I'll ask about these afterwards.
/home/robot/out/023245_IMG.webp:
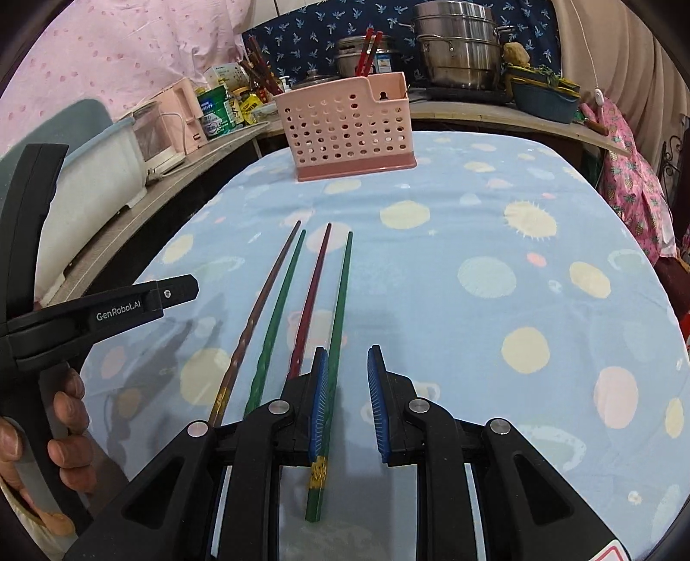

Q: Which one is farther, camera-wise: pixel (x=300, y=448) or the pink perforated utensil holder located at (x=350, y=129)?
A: The pink perforated utensil holder located at (x=350, y=129).
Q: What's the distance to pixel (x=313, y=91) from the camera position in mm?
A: 284 mm.
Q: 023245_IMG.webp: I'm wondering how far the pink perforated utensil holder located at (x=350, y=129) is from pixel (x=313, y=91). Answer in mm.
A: 77 mm.
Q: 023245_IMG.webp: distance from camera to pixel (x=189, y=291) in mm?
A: 169 mm.
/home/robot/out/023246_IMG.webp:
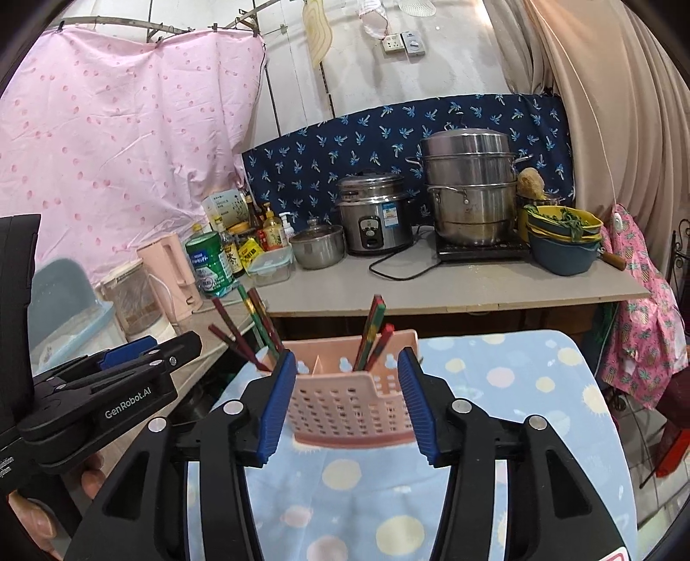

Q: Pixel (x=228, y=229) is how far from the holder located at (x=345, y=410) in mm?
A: 991 mm.
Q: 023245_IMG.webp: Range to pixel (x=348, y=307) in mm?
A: 201 mm.
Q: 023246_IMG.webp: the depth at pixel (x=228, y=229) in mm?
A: 1047 mm.
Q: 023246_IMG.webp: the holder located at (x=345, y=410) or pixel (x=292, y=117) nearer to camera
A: The holder located at (x=345, y=410).
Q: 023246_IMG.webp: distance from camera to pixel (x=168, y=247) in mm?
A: 602 mm.
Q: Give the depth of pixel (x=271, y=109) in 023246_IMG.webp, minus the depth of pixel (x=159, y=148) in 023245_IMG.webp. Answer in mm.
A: 481 mm.
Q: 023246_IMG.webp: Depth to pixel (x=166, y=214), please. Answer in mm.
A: 751 mm.
